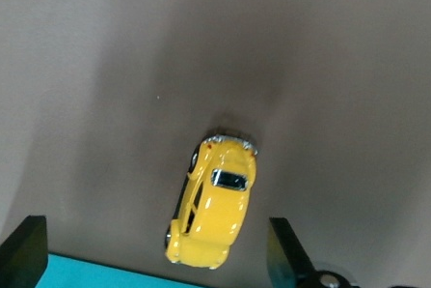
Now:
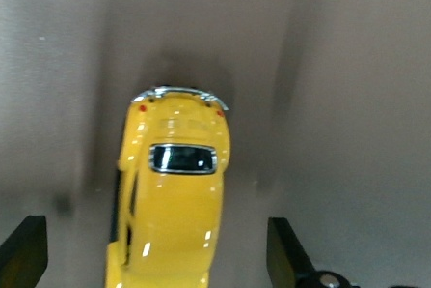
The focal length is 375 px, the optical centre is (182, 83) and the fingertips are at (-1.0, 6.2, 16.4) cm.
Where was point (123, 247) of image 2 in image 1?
[185, 223]
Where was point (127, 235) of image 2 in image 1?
[189, 217]
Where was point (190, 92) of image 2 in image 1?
[237, 140]
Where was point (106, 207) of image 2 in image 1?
[174, 197]
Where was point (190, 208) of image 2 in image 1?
[227, 208]
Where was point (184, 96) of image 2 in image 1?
[233, 142]
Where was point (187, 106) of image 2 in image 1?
[234, 149]
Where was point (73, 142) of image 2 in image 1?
[163, 156]
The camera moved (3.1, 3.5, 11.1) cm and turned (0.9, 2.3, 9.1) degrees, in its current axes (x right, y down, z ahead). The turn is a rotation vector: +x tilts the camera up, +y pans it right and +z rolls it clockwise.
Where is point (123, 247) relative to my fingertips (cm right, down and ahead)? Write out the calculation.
Match in image 1: (185, 223)
Lens distortion: small
With the camera's turn undone = (185, 223) rotated by (-0.9, -2.3, -9.1) degrees = (193, 229)
Disparity in x = 193 - 123 = 70 px
Pixels from centre = 193 - 182 = 11 px
Depth = (focal length * move right - pixels from centre * move ahead) / disparity = (375 * 3.1 - 11 * 11.1) / 70 = (1162.5 - 122.1) / 70 = 1040.4 / 70 = 14.9 cm
Right of the camera = (x - centre x) * depth / focal length = (123 - 182) * 14.9 / 375 = -2.3 cm
Down from the camera = (y - centre y) * depth / focal length = (247 - 83) * 14.9 / 375 = 6.5 cm
From the fingertips = (right, down, depth) - fingertips = (-2.3, 6.5, 14.9) - (-1.0, 6.2, 16.4) = (-1.3, 0.3, -1.5) cm
Would closing now pinch that exact spot? yes
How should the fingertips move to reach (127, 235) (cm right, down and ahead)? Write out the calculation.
Match in image 1: (189, 217)
Lens distortion: small
With the camera's turn undone = (189, 217) rotated by (-0.9, -2.3, -9.1) degrees = (196, 222)
Disparity in x = 196 - 127 = 69 px
Pixels from centre = 196 - 182 = 14 px
Depth = (focal length * move right - pixels from centre * move ahead) / disparity = (375 * 3.1 - 14 * 11.1) / 69 = (1162.5 - 155.4) / 69 = 1007.1 / 69 = 14.6 cm
Right of the camera = (x - centre x) * depth / focal length = (127 - 182) * 14.6 / 375 = -2.1 cm
Down from the camera = (y - centre y) * depth / focal length = (235 - 83) * 14.6 / 375 = 5.9 cm
From the fingertips = (right, down, depth) - fingertips = (-2.1, 5.9, 14.6) - (-1.0, 6.2, 16.4) = (-1.1, -0.3, -1.8) cm
Would closing now pinch that exact spot? yes
